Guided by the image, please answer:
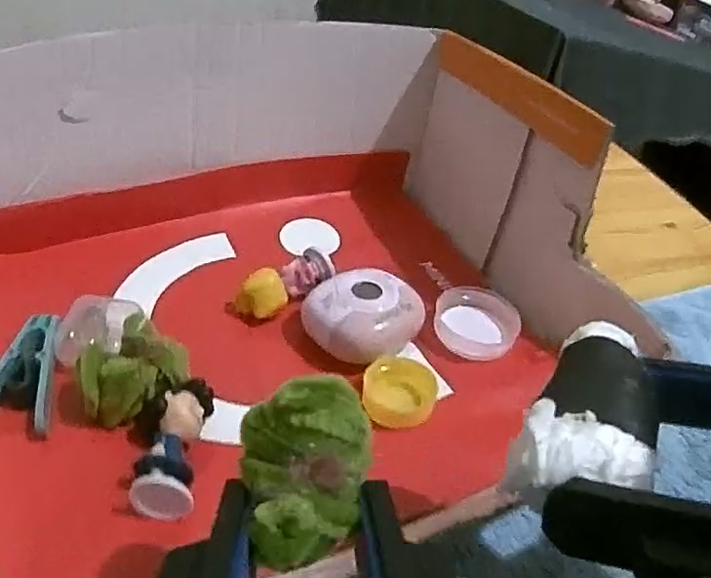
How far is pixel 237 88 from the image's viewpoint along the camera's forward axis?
11.54 inches

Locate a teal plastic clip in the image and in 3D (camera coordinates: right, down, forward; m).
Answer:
(15,372), at (-0.134, 0.031, 0.208)

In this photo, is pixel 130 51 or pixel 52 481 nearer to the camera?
pixel 52 481

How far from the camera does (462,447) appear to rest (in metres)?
0.229

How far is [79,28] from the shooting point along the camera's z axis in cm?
115.6

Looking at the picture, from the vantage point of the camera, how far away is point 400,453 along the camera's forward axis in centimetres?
22.3

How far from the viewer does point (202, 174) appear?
12.17 inches

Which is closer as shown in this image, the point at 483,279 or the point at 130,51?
the point at 130,51

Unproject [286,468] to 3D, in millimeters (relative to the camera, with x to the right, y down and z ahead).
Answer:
(-12, 33, 105)

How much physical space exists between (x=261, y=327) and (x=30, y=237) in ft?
0.433

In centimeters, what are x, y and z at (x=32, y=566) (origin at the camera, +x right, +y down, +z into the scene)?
(-10.3, 8.9, 15.7)

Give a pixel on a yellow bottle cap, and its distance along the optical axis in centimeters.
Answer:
(398, 393), 24.1 centimeters

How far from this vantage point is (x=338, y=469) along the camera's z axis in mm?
106

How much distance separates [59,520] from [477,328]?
202mm

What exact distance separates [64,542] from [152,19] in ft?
4.383

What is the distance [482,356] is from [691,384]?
131 mm

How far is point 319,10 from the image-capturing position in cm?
142.8

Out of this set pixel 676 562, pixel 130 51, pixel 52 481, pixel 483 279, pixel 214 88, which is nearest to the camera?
pixel 676 562

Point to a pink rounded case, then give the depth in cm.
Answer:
(362, 314), 25.0 cm

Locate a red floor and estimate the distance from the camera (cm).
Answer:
[157, 214], 30.8 cm

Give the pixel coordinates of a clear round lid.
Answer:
(477, 320)

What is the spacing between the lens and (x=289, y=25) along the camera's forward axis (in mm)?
285
